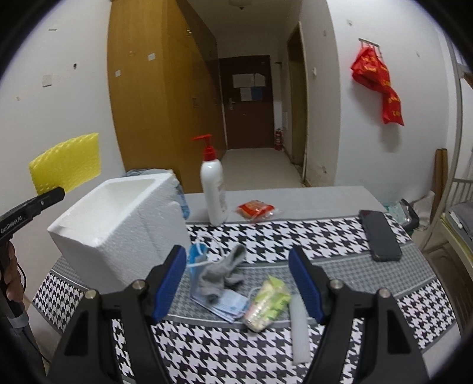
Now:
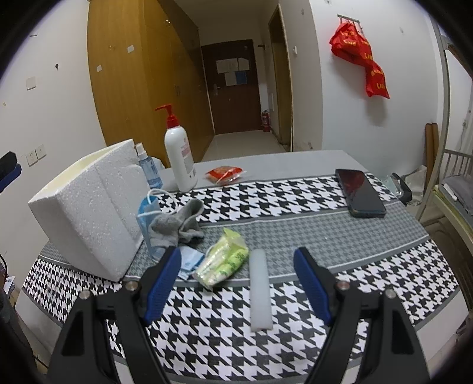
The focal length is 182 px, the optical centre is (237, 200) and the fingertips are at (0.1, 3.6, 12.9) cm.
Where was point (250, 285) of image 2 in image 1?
[291, 326]
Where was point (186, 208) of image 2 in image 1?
[232, 255]
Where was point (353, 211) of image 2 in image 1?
[375, 256]
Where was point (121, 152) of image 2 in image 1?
[162, 190]
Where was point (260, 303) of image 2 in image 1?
[300, 342]
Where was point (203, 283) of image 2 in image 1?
[252, 327]
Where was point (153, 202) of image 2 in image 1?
[203, 252]
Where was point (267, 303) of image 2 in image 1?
[306, 341]
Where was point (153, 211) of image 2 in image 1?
[204, 262]
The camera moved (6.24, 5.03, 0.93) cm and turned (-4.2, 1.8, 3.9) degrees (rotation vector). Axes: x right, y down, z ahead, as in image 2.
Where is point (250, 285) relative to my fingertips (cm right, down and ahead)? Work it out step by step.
In image 1: (291, 326)
Lens distortion: too large to triangulate
Estimated depth ~ 19.7 cm
Right of the camera ~ 1.6 cm
Down from the camera ~ 9.9 cm
From the fingertips = (right, down, depth) - fingertips = (1.6, 9.9, 19.7) - (0.1, 3.6, 12.9) = (1.5, 6.3, 6.8) cm
If I closed now, would that point be between the fingertips? no
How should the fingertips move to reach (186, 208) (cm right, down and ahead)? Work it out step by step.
In image 1: (232, 255)
Lens distortion: small
Corrected for the turn = (232, 255) rotated by (4.2, -1.8, -3.9) degrees = (230, 241)
Parallax in x = 230 - 186 = 44 px
Pixels from centre = 230 - 237 = -7 px
Depth = (focal length * move right - pixels from centre * move ahead) / parallax = (182 * 6.24 - (-7) * 0.93) / 44 = (1135.68 - (-6.51)) / 44 = 1142.19 / 44 = 26.0 cm
Right of the camera ~ -7.5 cm
Down from the camera ~ 1.1 cm
From the fingertips = (right, down, depth) - fingertips = (-7.5, 1.1, 26.0) - (0.1, 3.6, 12.9) = (-7.6, -2.5, 13.1) cm
If I closed now, would that point be between the fingertips? no
